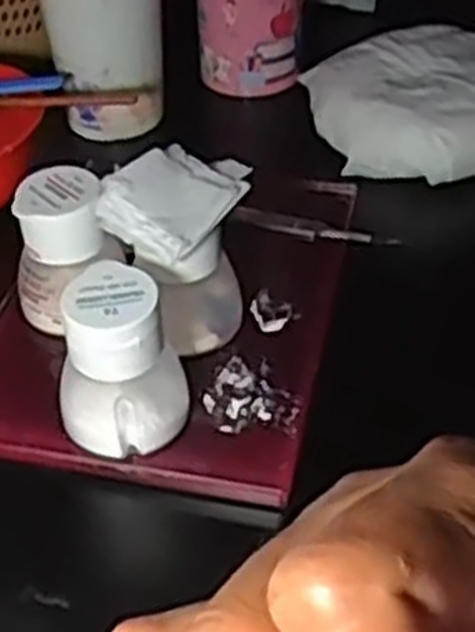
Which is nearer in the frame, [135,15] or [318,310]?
[318,310]

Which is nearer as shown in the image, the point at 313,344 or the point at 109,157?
the point at 313,344

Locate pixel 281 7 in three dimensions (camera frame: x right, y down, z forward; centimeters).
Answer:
(2.5, -17.5, 58.0)

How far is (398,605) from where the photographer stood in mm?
158

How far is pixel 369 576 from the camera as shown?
15.9cm

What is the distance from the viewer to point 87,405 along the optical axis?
40.1 cm

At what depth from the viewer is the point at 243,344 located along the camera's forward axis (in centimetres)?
44.6

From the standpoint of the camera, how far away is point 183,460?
40.4 centimetres

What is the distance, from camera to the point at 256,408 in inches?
16.59

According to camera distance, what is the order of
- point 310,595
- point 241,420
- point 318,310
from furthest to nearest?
1. point 318,310
2. point 241,420
3. point 310,595

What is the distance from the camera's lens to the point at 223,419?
0.418 m

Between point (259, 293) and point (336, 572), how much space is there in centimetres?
31.3

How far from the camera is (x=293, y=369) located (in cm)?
43.7

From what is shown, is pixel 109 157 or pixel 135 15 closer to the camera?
pixel 135 15

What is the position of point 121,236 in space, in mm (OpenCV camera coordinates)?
(-46, -32, 409)

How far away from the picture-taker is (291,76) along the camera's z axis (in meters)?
0.612

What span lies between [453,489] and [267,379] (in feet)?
0.839

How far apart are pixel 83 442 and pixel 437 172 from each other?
0.239 m

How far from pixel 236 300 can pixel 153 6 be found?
18.6cm

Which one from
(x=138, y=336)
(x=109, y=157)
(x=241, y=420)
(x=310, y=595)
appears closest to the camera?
(x=310, y=595)

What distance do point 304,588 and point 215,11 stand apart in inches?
18.98

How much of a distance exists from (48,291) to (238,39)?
8.89 inches

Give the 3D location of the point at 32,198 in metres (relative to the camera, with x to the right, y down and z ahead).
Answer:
(-0.086, -0.049, 0.427)
